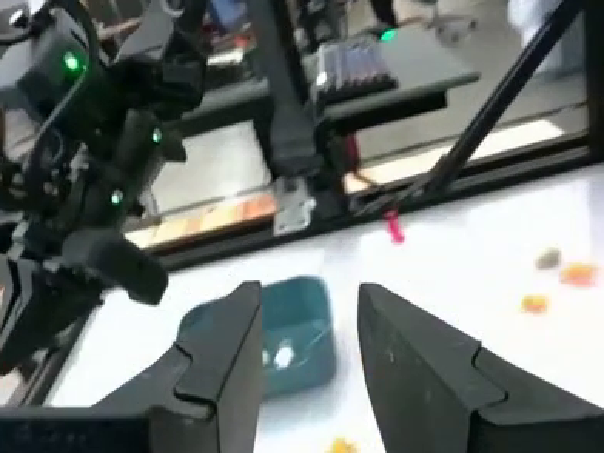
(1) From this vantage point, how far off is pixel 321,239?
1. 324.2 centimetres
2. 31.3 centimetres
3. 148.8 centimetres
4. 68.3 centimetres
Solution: 4.
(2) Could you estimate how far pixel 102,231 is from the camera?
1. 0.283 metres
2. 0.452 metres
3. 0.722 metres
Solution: 1.
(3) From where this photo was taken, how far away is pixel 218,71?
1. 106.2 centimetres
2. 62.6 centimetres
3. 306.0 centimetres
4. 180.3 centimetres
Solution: 1.
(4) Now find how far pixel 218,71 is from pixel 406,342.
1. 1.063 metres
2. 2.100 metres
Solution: 1.
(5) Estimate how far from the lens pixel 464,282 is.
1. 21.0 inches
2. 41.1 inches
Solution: 1.
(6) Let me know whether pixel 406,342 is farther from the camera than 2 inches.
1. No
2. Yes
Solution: 2.
